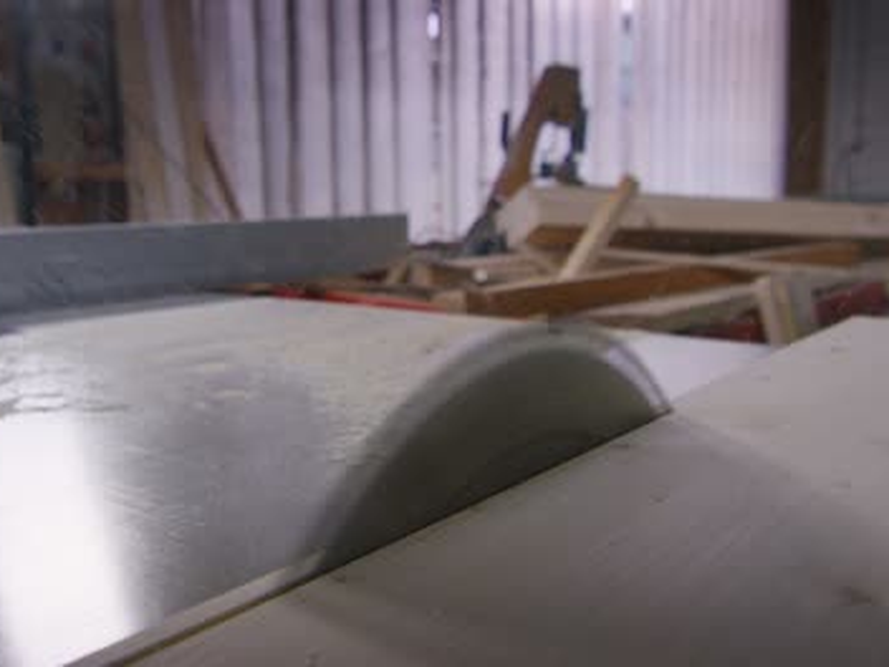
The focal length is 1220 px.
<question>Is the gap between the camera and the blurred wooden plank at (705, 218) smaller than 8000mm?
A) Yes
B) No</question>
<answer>A</answer>
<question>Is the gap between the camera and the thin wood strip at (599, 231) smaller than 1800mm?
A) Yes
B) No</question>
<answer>B</answer>
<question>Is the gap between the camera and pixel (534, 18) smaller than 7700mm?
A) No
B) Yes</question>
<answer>B</answer>
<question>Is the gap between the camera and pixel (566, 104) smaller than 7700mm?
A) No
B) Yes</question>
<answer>B</answer>
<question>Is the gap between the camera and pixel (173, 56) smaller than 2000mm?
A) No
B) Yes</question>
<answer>A</answer>
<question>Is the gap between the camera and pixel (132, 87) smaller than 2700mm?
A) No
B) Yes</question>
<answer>A</answer>
